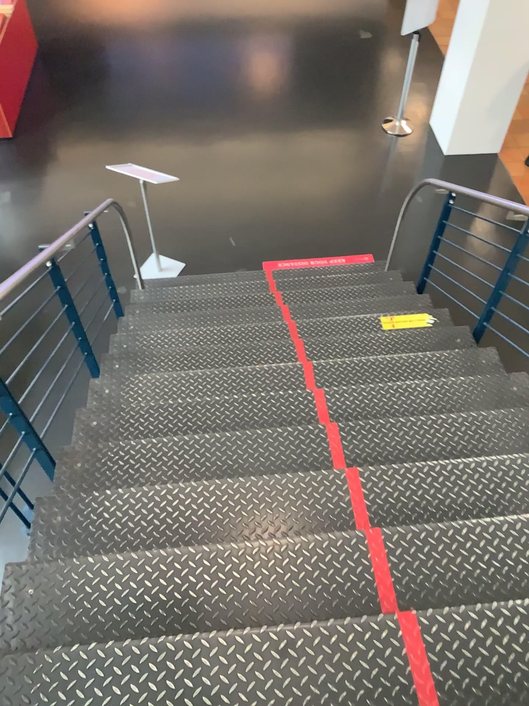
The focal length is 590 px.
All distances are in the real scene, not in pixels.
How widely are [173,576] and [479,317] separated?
2313 mm

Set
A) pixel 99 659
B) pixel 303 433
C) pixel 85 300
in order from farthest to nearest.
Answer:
1. pixel 85 300
2. pixel 303 433
3. pixel 99 659

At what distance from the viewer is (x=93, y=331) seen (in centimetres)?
392

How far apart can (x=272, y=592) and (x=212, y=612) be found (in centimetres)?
18

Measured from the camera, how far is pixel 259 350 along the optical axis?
341 centimetres

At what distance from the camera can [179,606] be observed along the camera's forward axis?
165 cm

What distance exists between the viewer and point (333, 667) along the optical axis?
4.75 ft

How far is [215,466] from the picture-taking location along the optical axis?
91.5 inches

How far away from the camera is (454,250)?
383cm

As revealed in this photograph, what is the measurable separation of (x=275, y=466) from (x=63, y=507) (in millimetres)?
796

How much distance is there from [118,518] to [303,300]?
251cm

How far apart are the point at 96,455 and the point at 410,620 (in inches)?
56.4

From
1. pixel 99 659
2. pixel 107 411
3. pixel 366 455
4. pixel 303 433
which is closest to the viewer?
pixel 99 659

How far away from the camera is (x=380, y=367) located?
3.10m

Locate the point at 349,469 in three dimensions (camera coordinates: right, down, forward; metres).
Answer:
(0.33, 0.46, 2.22)

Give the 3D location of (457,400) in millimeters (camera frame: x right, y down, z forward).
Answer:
(906, 253, 2742)

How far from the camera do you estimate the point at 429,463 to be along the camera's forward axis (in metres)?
2.26

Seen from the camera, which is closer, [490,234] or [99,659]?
[99,659]

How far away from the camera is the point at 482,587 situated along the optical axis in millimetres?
1687

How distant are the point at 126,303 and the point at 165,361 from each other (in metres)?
1.26

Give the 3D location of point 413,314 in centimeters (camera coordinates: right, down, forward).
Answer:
(97, -20, 381)

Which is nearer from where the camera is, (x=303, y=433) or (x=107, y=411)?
(x=303, y=433)
